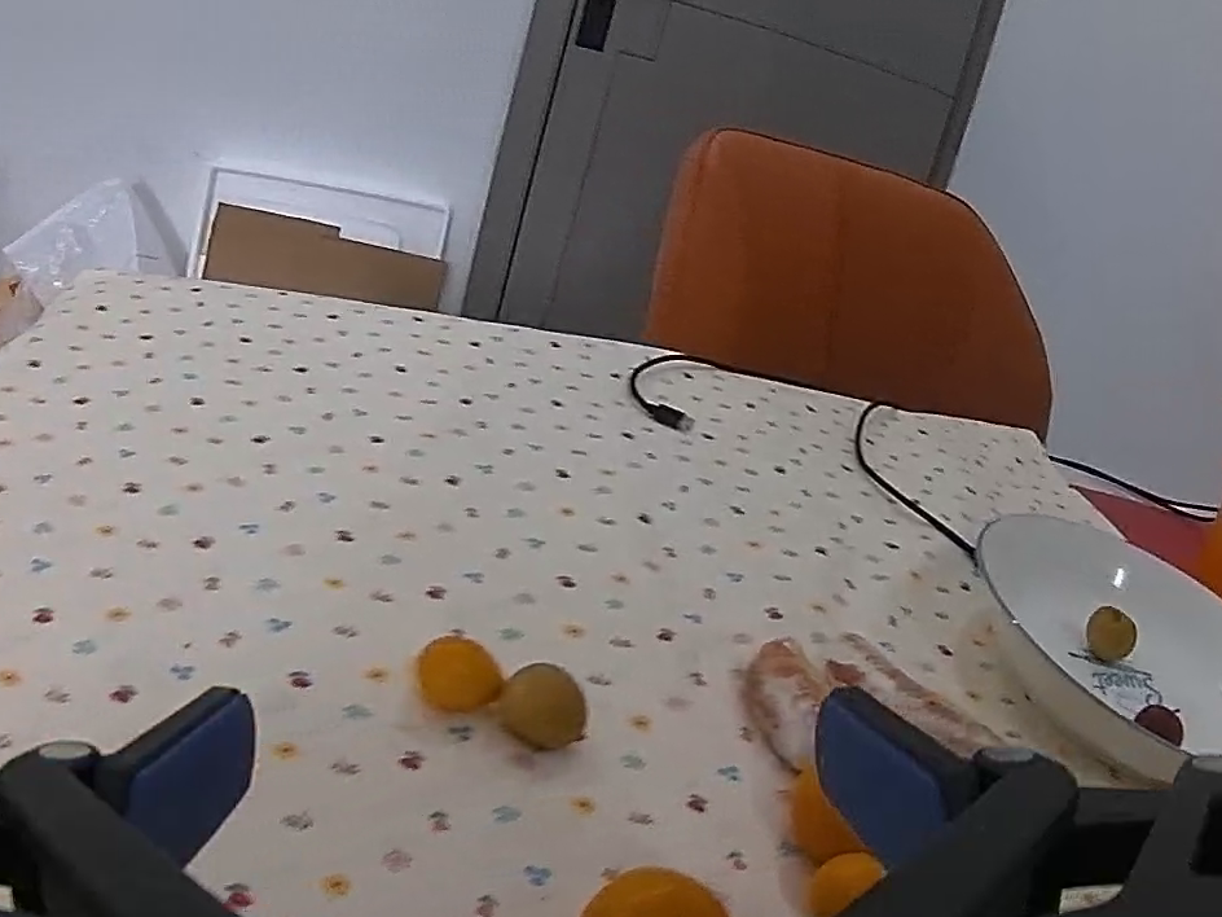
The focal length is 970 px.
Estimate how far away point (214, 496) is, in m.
0.380
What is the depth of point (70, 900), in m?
0.071
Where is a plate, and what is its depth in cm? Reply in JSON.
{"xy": [1199, 696], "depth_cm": 40.8}
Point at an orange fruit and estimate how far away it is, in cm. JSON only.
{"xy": [457, 672], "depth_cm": 29.8}
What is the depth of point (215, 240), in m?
1.710
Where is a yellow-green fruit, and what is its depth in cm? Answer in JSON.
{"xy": [545, 705], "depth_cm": 29.2}
